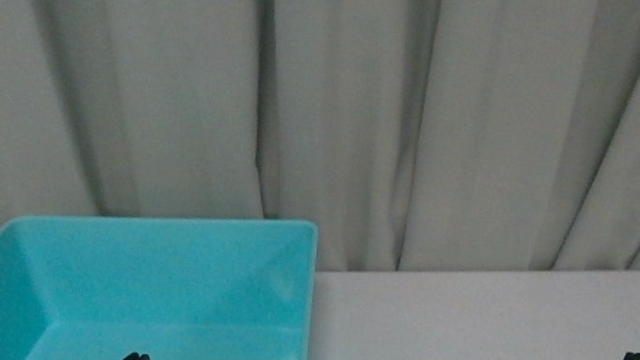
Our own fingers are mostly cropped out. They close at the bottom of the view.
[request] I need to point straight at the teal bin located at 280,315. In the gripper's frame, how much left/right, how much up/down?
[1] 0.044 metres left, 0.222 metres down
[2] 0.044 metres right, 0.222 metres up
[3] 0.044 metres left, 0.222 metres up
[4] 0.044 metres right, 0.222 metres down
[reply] 1
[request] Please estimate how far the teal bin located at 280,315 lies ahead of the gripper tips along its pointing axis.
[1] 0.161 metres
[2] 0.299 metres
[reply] 2
